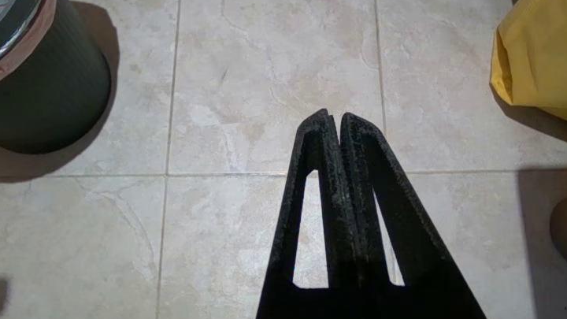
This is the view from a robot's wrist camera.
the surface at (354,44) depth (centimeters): 75.1
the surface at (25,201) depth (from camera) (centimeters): 70.9
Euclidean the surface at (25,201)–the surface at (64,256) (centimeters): 9.9
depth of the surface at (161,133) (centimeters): 72.7
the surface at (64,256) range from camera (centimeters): 68.5
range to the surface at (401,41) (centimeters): 75.0
